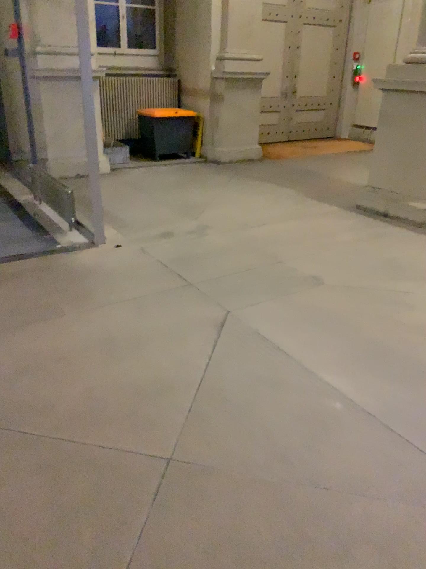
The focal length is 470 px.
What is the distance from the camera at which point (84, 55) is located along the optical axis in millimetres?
3389

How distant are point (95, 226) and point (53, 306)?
1.17 m

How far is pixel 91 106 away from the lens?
3596 millimetres

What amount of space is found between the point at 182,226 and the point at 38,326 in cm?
201

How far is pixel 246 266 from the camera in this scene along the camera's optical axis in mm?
3621

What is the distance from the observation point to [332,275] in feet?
11.5

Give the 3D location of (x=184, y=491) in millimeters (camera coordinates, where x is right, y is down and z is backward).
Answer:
(-101, 764, -1701)

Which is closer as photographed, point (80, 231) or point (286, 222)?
point (80, 231)

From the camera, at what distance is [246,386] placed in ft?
7.45

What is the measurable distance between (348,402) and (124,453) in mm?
1031

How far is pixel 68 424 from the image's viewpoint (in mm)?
1997

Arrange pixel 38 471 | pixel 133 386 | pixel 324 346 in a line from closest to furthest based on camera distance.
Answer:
pixel 38 471, pixel 133 386, pixel 324 346

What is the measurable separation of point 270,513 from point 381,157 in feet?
13.8

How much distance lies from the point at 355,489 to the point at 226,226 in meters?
3.04

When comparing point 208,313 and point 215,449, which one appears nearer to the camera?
point 215,449

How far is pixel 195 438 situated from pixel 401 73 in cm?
424

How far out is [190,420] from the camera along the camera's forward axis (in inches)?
80.6

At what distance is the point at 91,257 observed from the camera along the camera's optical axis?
147 inches

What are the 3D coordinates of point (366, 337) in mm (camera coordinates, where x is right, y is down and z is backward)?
(884, 342, -2717)

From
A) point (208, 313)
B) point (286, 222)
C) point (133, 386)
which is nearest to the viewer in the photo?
point (133, 386)

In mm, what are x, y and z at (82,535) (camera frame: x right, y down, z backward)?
(-423, 835, -1538)

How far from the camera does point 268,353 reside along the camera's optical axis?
254 centimetres

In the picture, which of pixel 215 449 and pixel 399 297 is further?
pixel 399 297
